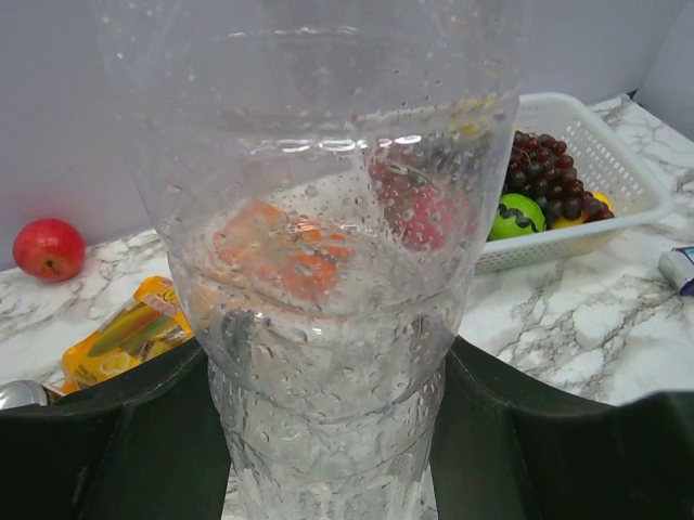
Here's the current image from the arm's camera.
deeper of the spot at pixel (489, 252) and the spot at pixel (543, 208): The spot at pixel (543, 208)
the spot at pixel (73, 365) vs the spot at pixel (669, 295) nearer camera: The spot at pixel (73, 365)
the spot at pixel (624, 59) to the spot at pixel (489, 252) straight line: 56.6 cm
nearer the camera, the spot at pixel (624, 59) or the spot at pixel (110, 254): The spot at pixel (110, 254)
depth of the spot at pixel (29, 265): 53.4 cm
the spot at pixel (669, 295) distance from the spot at pixel (543, 208): 19.5 cm
